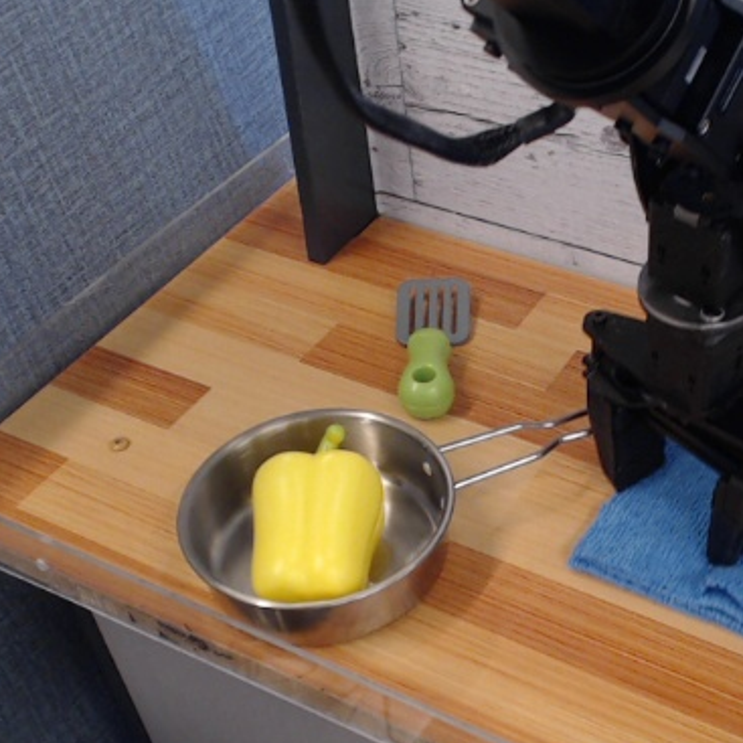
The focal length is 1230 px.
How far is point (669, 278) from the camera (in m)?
0.373
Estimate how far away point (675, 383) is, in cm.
40.4
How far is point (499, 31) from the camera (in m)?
0.269
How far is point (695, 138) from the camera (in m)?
0.295
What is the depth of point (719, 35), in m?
0.293
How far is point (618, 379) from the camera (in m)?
0.439
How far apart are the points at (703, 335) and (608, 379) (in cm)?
7.3
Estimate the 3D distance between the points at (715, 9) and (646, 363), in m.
0.145
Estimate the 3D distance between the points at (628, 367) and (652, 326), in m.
0.031
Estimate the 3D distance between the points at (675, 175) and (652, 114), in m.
0.075
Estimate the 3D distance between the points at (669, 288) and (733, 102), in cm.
8.4
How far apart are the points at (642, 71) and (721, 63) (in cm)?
4.4
